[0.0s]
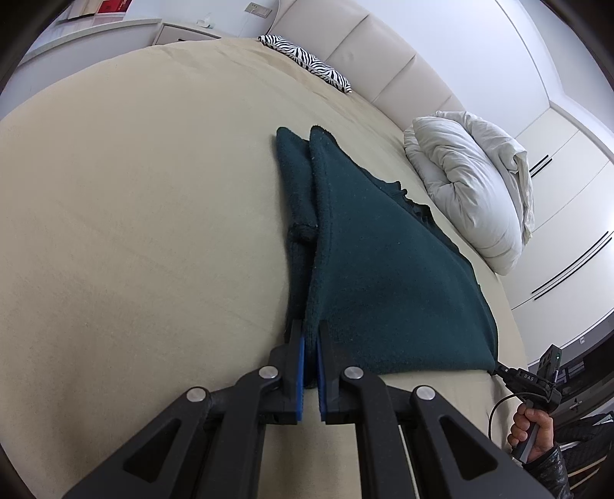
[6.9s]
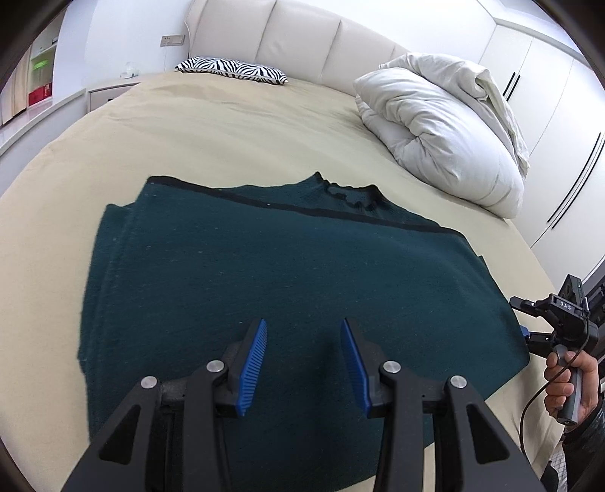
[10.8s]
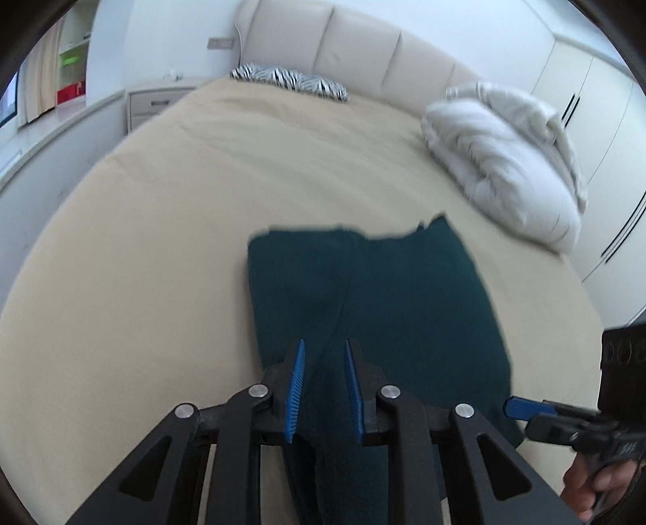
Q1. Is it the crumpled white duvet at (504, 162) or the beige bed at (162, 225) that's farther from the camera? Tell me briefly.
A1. Looks like the crumpled white duvet.

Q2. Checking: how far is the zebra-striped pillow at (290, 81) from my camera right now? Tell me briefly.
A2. The depth is 91.5 centimeters.

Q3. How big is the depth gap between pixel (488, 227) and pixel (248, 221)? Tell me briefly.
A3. The gap is 24.1 centimeters.

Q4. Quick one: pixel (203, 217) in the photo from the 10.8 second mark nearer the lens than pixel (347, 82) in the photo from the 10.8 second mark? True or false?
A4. true

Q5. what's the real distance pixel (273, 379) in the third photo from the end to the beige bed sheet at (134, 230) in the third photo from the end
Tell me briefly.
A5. Close to 9.5 centimeters.

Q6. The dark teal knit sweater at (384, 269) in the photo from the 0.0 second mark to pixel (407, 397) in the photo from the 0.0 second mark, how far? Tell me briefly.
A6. It comes to 13.3 centimeters.

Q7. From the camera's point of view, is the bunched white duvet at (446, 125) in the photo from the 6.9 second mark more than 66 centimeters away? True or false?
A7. false

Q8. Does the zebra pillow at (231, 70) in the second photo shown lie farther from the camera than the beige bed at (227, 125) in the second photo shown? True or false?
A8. true

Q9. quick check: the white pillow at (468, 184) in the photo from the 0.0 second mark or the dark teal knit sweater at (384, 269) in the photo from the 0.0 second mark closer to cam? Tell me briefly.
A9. The dark teal knit sweater, I think.

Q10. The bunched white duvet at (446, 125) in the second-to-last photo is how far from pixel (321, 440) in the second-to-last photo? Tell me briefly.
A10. Roughly 59.0 centimeters in a straight line.

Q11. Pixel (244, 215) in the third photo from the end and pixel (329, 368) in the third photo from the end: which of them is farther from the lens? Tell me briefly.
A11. My answer is pixel (244, 215) in the third photo from the end.

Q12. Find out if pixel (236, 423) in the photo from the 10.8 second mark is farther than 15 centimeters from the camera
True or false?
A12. false

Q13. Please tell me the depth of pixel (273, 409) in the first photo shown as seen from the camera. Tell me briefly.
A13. Approximately 6.7 centimeters.

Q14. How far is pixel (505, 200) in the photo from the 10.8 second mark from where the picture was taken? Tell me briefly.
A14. Close to 46.3 centimeters.

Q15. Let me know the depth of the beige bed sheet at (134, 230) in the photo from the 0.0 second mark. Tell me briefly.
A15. It's 9.3 centimeters away.

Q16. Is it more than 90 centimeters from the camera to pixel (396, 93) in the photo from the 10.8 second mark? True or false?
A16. true

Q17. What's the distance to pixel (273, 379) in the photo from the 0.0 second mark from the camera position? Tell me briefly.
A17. Roughly 7.5 centimeters.

